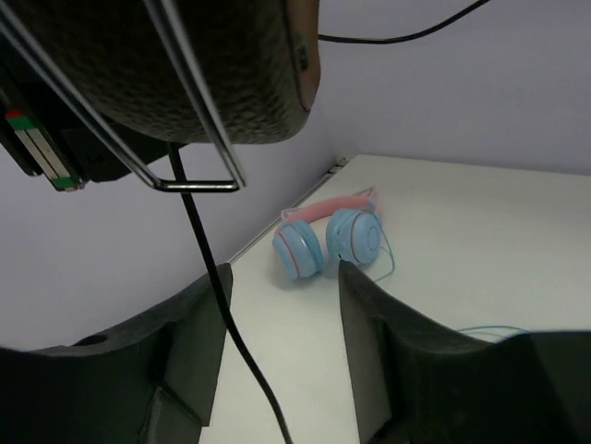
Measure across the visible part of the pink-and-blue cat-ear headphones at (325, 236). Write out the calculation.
Actual size ~ 14.8 cm
Opposite edges: (274, 250), (379, 223)
Apparent size = sqrt((379 - 274)**2 + (250 - 223)**2) = 108 px
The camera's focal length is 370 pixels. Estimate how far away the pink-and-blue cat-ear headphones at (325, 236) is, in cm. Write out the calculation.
Distance from the camera = focal length * actual size / apparent size = 370 * 14.8 / 108 = 50.7 cm
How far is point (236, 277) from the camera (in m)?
0.125
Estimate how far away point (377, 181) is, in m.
0.680
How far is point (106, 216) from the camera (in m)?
0.531
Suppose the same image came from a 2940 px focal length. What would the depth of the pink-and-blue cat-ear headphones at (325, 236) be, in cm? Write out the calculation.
Distance from the camera = focal length * actual size / apparent size = 2940 * 14.8 / 108 = 402.9 cm
